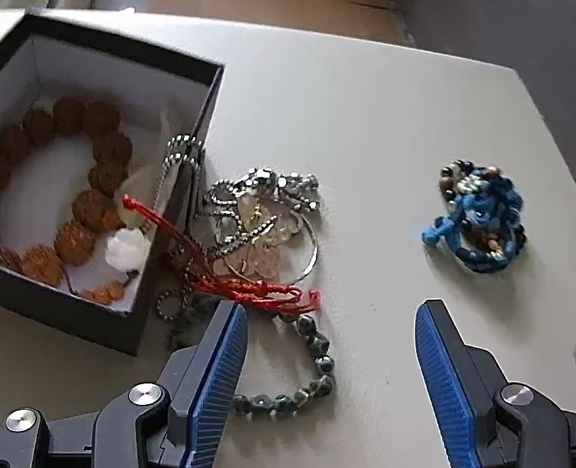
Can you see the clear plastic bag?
nope

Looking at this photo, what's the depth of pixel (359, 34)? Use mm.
I'd say 1039 mm.

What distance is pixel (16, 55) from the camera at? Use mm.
It's about 164 mm away.

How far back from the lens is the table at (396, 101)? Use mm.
Approximately 286 mm.

